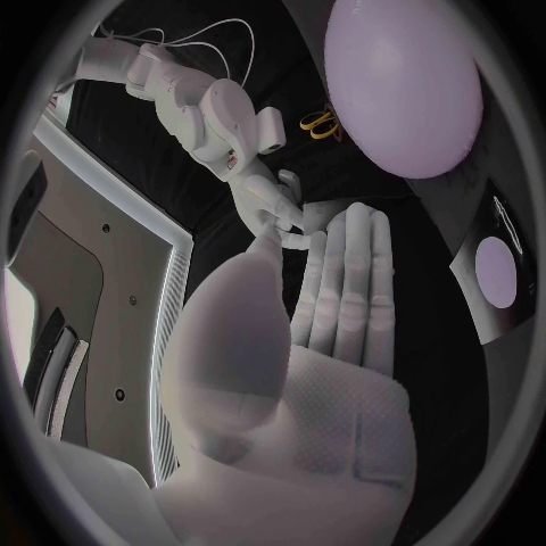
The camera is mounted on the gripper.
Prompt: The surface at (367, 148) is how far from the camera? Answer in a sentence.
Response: Looking through the camera, the surface at (367, 148) is about 111 mm away.

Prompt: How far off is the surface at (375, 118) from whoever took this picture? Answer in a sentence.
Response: The camera's distance to the surface at (375, 118) comes out to 81 mm.

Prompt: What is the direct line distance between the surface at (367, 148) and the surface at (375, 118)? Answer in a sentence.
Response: The distance from the surface at (367, 148) to the surface at (375, 118) is 31 mm.

